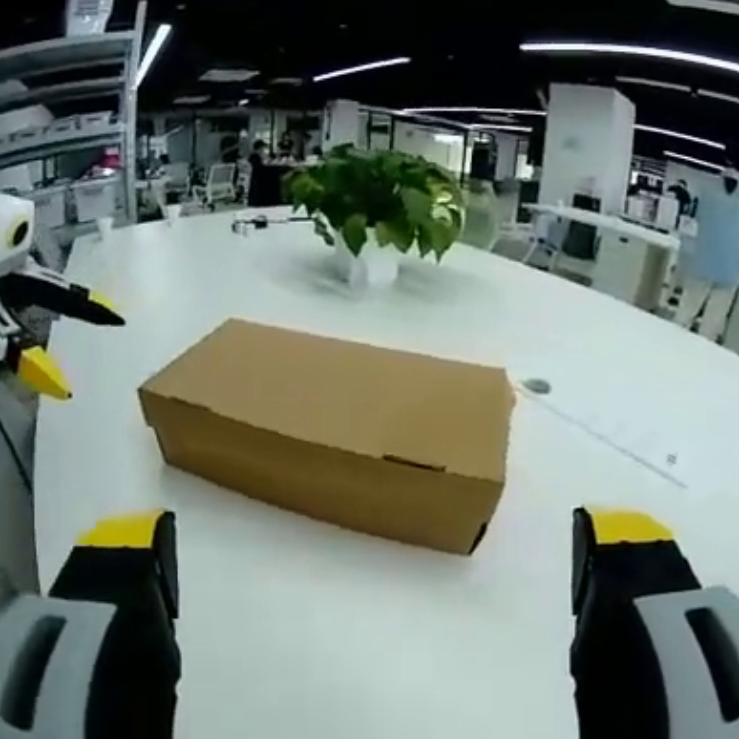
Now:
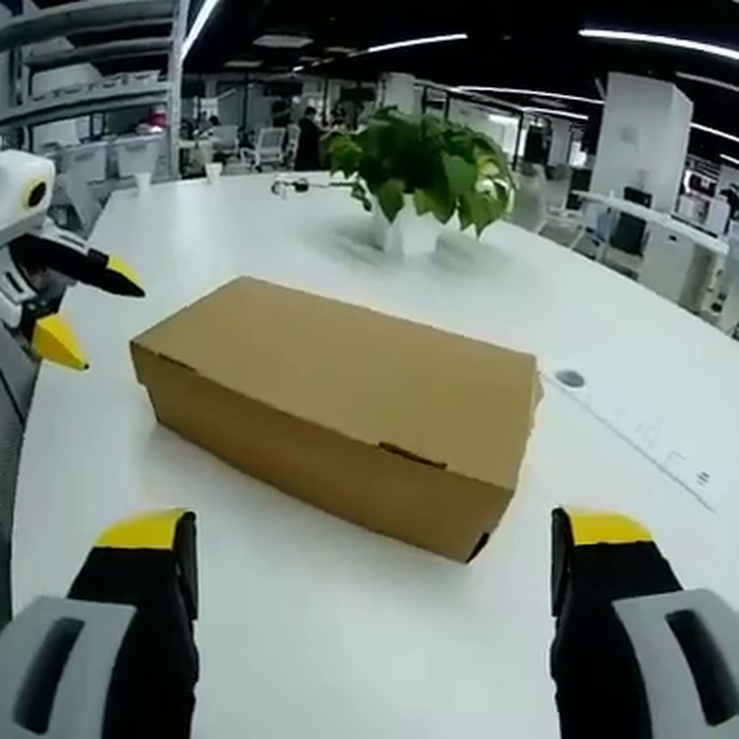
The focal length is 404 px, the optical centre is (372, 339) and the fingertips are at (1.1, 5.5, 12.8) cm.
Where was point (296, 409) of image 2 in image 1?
[301, 434]
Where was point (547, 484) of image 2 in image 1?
[528, 478]
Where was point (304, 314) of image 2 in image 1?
[295, 350]
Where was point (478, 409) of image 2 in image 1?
[462, 419]
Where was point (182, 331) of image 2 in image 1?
[185, 374]
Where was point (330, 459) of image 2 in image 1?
[333, 475]
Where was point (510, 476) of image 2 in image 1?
[500, 471]
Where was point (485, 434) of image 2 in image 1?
[470, 439]
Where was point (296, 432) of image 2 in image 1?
[301, 454]
